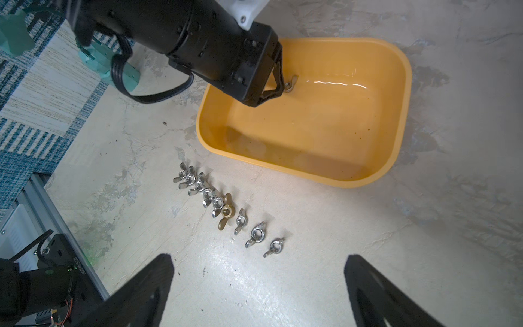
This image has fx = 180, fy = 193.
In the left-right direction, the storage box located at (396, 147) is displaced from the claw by 0.132 m to the right.
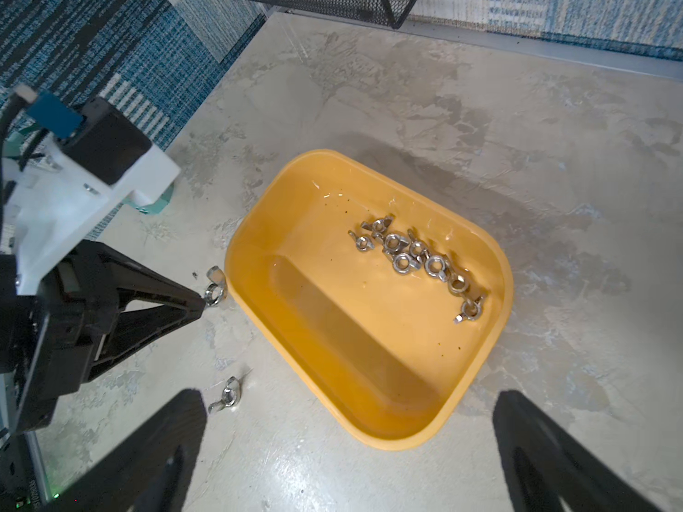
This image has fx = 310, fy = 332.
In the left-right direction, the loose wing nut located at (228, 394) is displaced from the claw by 0.129 m to the left.
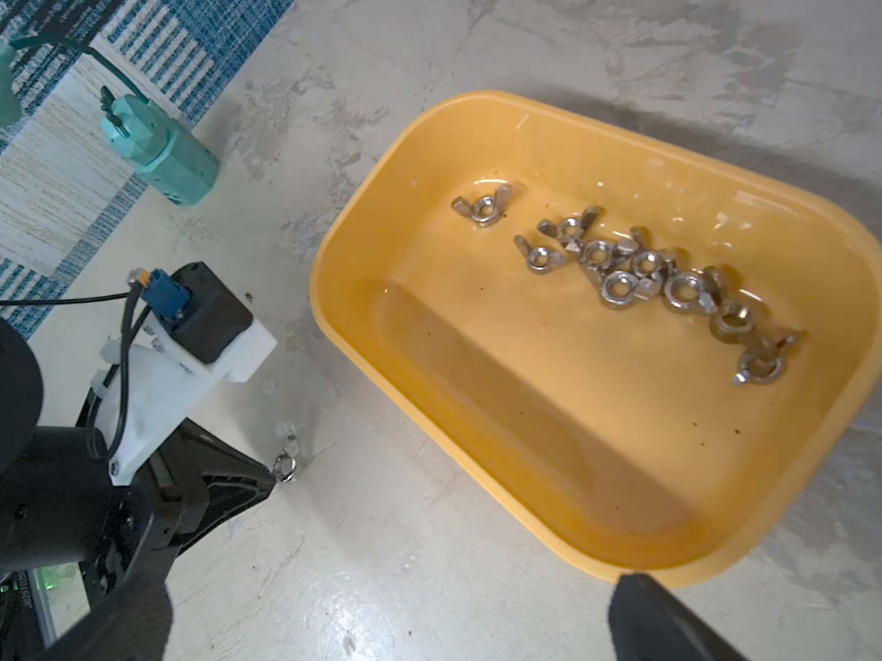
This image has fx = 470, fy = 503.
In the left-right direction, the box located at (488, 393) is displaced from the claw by 0.059 m to the right.
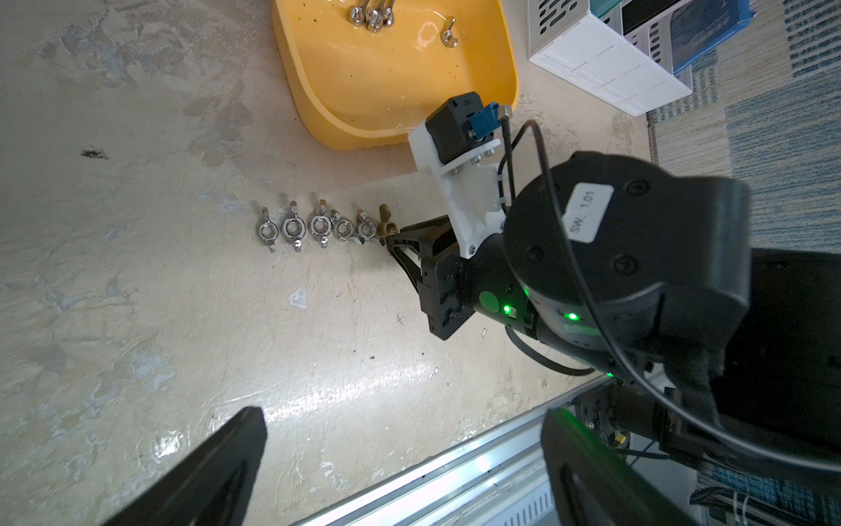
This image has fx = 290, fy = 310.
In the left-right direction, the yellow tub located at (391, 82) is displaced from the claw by 0.018 m to the left.
